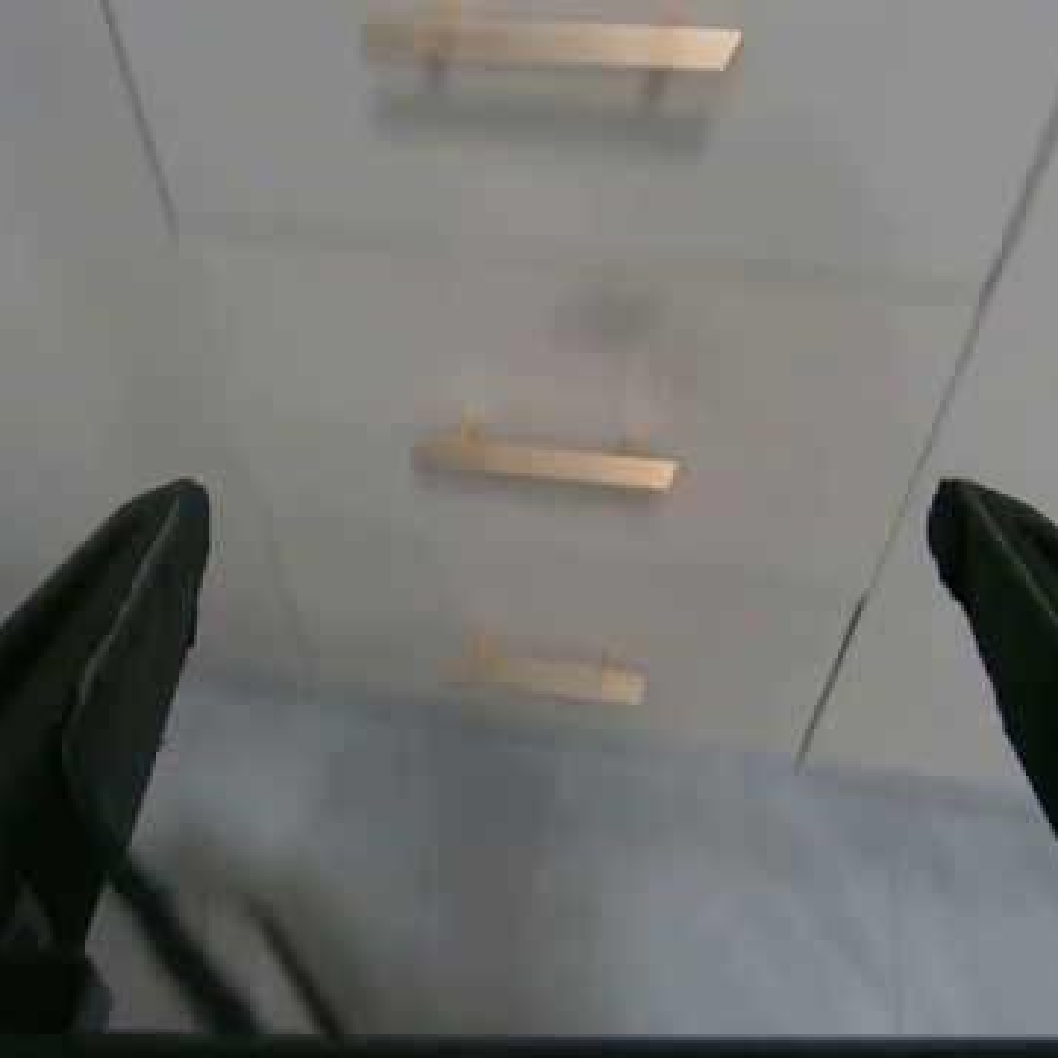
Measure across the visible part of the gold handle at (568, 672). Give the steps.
Physical size ≈ 13.3 cm
Edges: (466, 660), (641, 681)
Size in the image = √((641 − 466)² + (681 − 660)²) = 176 px
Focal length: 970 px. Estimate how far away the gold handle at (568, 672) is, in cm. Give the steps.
Depth = focal length × physical size / size in the image = 970 × 13.3 / 176 = 73.3 cm
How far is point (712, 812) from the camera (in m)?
0.871
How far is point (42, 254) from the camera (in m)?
0.542
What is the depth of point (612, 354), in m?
0.518
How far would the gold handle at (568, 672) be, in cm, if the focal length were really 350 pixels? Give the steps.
Depth = focal length × physical size / size in the image = 350 × 13.3 / 176 = 26.4 cm
